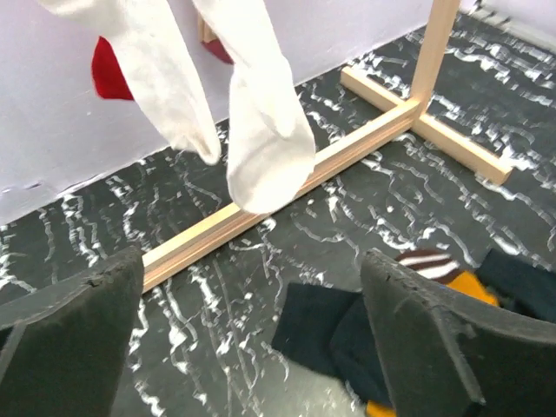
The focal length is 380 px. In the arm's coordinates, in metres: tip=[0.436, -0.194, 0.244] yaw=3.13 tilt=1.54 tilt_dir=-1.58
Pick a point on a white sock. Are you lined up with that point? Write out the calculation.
White sock: pixel (137, 25)
Going straight down, the gripper lands at: (276, 392)
Offset right in the image ≈ -0.056 m
Offset up in the image ≈ 0.117 m
Image right, in the arm's axes = (cos(yaw), sin(yaw)) = (cos(3.13), sin(3.13)) = (-1.000, 0.012)
Image up, in the arm's axes = (-sin(yaw), cos(yaw)) = (-0.012, -1.000)
Move = offset right · image right + offset up · image up = -0.056 · (-1.000, 0.012) + 0.117 · (-0.012, -1.000) = (0.055, -0.118) m
New position = tip + move = (0.436, -0.194) + (0.055, -0.118) = (0.491, -0.312) m
Distance to move = √(0.055² + (-0.118)²) = 0.130 m
Lined up (within 0.02 m)? 0.130 ≥ 0.02, so no
